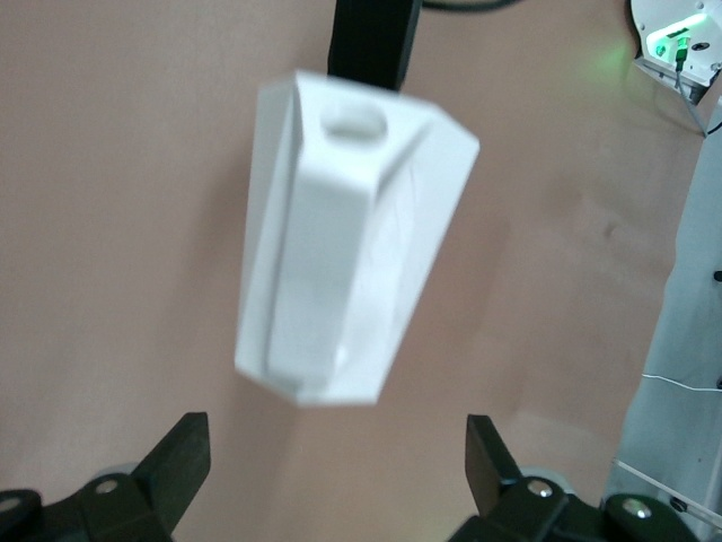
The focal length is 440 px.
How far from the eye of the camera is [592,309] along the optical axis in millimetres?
694

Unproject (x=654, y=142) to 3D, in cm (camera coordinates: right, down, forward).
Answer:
(48.8, -22.3, 72.8)

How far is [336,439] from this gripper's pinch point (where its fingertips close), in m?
0.421

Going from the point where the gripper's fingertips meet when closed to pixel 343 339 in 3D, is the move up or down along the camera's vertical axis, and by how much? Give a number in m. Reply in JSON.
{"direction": "up", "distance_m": 0.034}

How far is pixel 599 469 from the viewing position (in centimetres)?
71.0

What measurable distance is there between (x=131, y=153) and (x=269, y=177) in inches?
14.08

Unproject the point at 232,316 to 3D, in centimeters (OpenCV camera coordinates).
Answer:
(-15.3, 4.8, 50.9)

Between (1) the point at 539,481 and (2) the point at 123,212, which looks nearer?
(1) the point at 539,481

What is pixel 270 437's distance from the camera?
53.0 centimetres

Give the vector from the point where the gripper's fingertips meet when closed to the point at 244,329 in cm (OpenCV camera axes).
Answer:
(-4.6, -3.7, 3.9)

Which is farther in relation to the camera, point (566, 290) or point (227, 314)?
point (566, 290)

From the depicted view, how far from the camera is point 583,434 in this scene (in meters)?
0.697

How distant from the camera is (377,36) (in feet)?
0.888

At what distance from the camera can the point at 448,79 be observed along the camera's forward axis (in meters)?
0.593

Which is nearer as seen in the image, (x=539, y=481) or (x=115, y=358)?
(x=539, y=481)

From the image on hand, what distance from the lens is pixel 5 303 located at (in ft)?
1.426

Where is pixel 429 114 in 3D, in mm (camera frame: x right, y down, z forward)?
(30, -75, 204)

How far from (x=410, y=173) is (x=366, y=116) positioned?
32 millimetres

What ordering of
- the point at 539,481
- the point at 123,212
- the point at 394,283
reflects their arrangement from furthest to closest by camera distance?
the point at 123,212 → the point at 394,283 → the point at 539,481

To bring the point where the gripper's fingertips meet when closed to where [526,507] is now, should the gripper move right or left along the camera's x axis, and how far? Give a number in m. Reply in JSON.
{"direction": "right", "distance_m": 0.047}

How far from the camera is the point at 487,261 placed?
0.624 m

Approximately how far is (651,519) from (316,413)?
1.598ft

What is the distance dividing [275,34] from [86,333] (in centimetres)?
39.9

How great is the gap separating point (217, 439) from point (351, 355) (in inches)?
15.24

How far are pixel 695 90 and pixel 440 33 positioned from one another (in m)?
0.499

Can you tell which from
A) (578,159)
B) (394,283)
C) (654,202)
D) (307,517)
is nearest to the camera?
(394,283)

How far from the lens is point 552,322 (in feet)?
2.188
